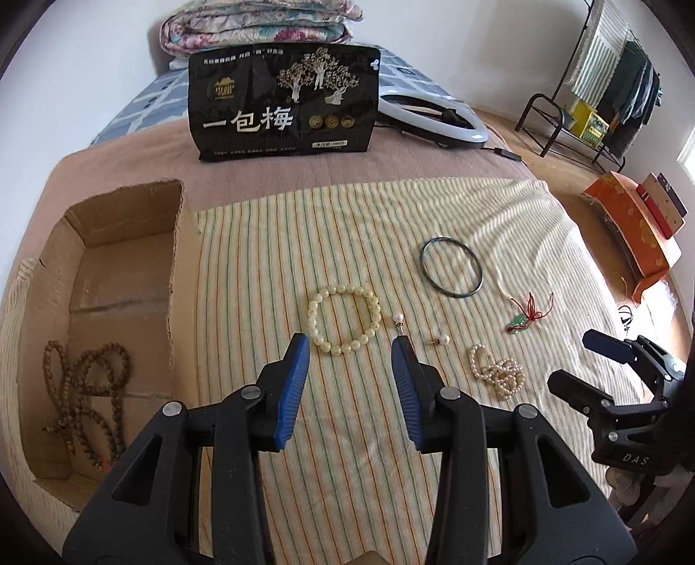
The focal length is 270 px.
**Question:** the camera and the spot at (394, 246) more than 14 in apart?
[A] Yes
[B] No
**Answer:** [B]

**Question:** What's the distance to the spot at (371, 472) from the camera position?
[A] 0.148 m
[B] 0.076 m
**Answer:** [A]

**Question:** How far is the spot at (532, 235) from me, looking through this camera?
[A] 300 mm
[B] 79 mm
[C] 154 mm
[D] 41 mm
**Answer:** [A]

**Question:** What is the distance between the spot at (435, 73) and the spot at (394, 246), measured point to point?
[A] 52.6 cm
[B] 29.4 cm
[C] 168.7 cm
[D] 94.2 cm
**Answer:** [C]

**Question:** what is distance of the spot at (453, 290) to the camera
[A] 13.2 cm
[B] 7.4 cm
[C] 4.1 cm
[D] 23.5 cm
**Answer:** [D]

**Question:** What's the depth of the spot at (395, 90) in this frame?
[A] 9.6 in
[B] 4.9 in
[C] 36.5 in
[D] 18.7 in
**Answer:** [D]

